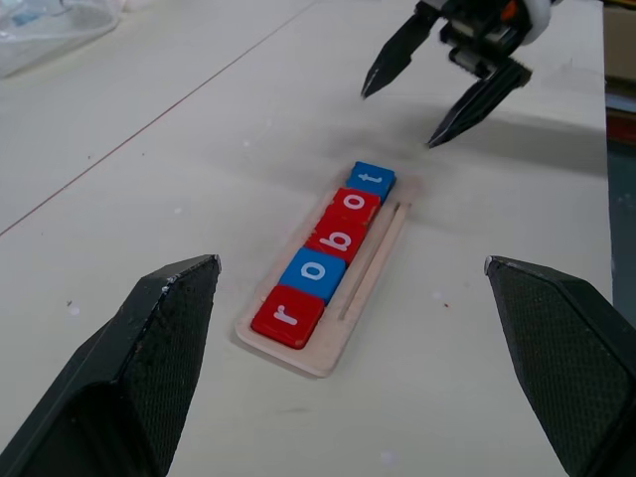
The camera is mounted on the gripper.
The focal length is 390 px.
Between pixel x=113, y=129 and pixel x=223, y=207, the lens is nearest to pixel x=223, y=207.
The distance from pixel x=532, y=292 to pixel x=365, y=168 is 22 cm.
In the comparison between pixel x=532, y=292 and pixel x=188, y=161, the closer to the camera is pixel x=532, y=292.
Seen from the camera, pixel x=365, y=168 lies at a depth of 29 cm.
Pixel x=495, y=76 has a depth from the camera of 25 cm.
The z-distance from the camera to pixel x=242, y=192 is 28 cm.
